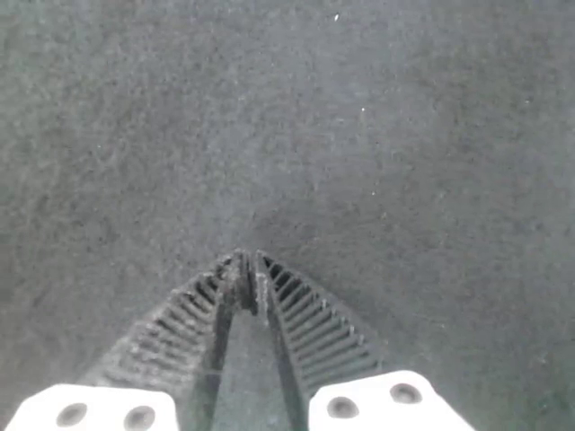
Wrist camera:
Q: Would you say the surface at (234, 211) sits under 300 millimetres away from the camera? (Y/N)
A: Y
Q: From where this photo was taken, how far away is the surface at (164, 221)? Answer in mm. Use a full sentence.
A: The camera is separated from the surface at (164, 221) by 132 millimetres.
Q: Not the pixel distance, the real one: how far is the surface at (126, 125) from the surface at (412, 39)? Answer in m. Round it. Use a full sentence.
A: Taking depth into account, the surface at (126, 125) and the surface at (412, 39) are 0.10 metres apart.
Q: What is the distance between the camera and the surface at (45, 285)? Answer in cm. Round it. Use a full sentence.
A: The range from the camera to the surface at (45, 285) is 13 centimetres.
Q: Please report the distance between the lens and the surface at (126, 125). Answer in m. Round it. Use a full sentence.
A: The estimated depth of the surface at (126, 125) from the camera is 0.13 metres.
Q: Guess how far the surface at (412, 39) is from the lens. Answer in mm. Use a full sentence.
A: Along the camera's viewing axis, the surface at (412, 39) is 133 millimetres out.
